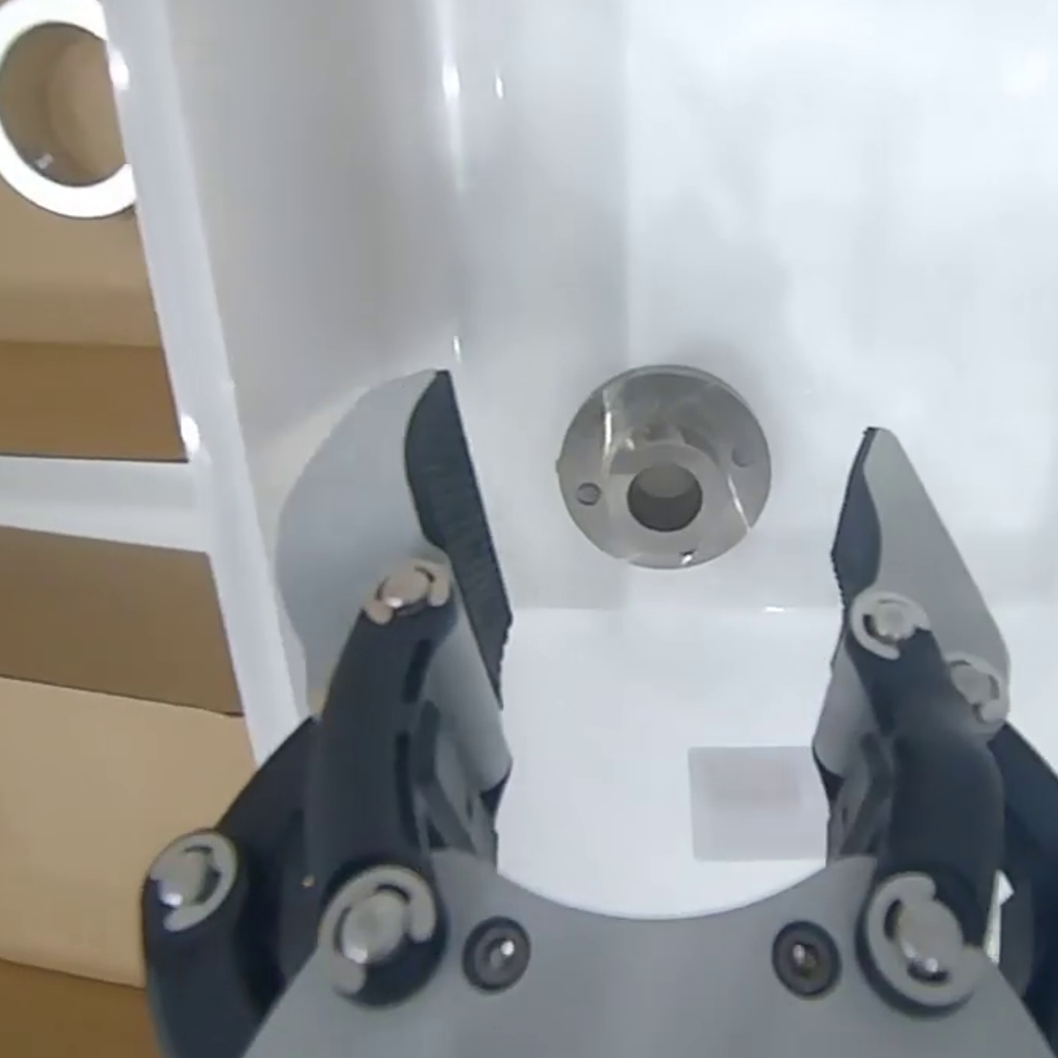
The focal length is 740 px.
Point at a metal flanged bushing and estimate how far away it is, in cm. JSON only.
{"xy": [665, 462], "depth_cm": 18.4}
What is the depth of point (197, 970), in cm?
6.4
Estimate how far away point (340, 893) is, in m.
0.062
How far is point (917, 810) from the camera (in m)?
0.070
